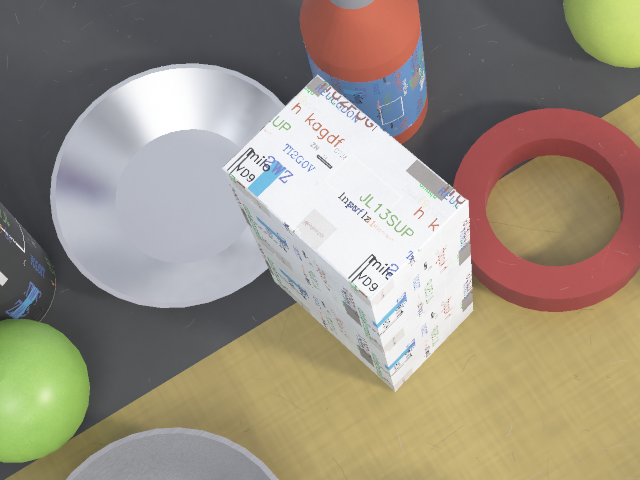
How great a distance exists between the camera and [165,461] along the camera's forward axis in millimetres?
738

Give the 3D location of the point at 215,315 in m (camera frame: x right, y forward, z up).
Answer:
(-0.060, 0.787, -0.043)

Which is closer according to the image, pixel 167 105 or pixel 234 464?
pixel 234 464

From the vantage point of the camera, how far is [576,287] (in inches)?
29.26

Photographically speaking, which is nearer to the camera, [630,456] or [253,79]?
[630,456]

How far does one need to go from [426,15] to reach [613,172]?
0.512 feet

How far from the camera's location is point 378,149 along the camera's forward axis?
2.058 ft

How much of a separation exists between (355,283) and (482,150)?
199 mm

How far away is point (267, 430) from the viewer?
0.761 m

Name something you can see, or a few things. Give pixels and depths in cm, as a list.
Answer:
- plate (161, 186): 81.5 cm
- box (357, 230): 61.5 cm

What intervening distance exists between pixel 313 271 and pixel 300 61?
0.709 ft

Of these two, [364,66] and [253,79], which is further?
[253,79]

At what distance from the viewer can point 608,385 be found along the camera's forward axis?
0.747 metres

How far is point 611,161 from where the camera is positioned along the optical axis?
2.511 ft

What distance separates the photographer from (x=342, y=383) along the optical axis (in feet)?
2.509

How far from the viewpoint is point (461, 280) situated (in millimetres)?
703

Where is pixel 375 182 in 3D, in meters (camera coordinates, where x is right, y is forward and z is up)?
(0.025, 0.622, 0.026)

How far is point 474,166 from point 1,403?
0.942 feet
